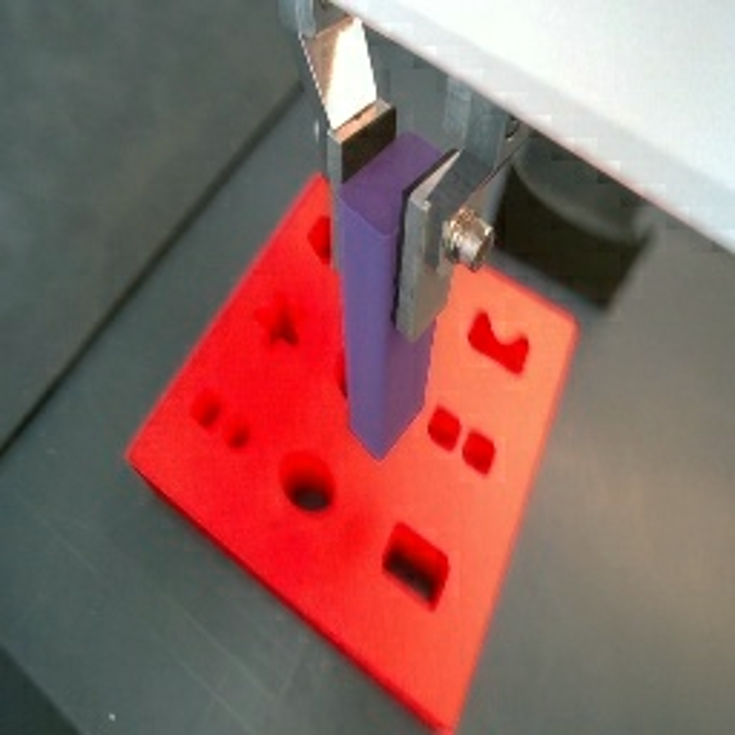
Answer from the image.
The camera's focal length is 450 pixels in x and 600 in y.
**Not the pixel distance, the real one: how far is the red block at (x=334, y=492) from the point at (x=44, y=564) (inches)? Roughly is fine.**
About 8in

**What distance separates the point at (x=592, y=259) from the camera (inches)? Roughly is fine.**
About 15in

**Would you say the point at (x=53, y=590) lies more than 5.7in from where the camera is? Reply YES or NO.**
YES

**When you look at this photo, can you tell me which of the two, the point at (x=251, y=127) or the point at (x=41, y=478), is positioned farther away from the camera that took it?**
The point at (x=251, y=127)

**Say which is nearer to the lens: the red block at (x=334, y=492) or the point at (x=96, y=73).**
The red block at (x=334, y=492)

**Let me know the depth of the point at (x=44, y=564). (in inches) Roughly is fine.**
About 12in

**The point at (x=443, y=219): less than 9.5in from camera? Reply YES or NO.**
YES

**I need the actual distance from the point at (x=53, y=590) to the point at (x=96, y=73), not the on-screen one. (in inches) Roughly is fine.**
About 12in

